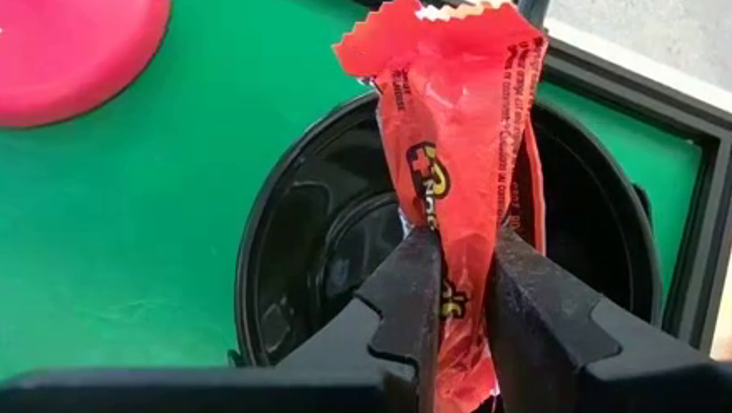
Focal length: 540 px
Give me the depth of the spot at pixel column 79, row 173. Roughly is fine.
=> 305 mm.
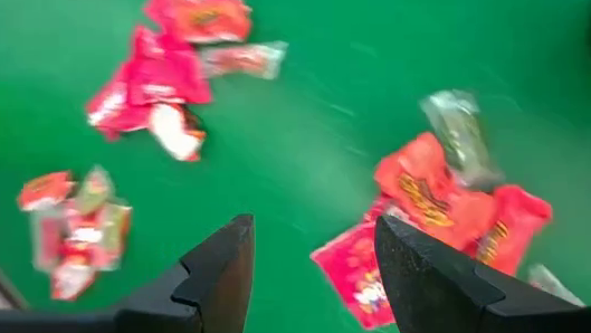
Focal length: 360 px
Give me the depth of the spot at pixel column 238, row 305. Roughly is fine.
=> 84 mm.
